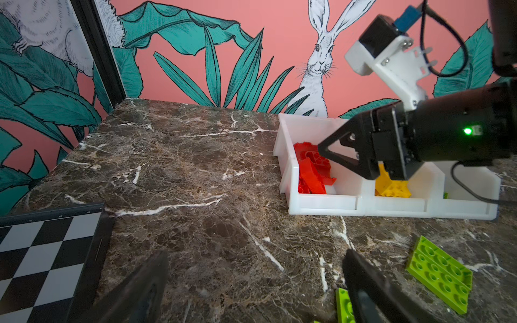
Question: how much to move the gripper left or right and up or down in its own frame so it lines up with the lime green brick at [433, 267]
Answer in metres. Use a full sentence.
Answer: To center the lime green brick at [433, 267] on the tool axis, the gripper moves 0.255 metres right and 0.156 metres down.

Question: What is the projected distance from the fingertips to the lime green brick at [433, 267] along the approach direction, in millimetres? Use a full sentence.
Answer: In the pointing direction, the distance still to close between the jaws and the lime green brick at [433, 267] is 97 millimetres.

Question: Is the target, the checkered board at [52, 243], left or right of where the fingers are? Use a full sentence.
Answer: With respect to the fingers, the checkered board at [52, 243] is located on the left.

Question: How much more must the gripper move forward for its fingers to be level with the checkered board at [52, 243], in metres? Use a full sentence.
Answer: The approach depth from the fingertips to the checkered board at [52, 243] is about 0.072 metres.

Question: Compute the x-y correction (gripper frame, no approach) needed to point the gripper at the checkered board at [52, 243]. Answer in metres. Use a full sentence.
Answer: The alignment correction needed for the checkered board at [52, 243] in the gripper's frame is 0.209 metres left and 0.075 metres down.

